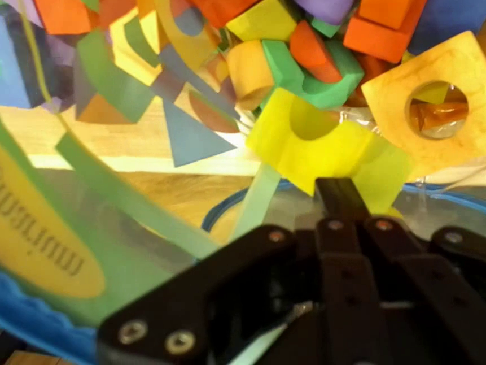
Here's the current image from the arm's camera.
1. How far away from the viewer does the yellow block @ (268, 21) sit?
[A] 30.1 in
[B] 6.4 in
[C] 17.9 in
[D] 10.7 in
D
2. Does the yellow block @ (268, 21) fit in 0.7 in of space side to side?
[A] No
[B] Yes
A
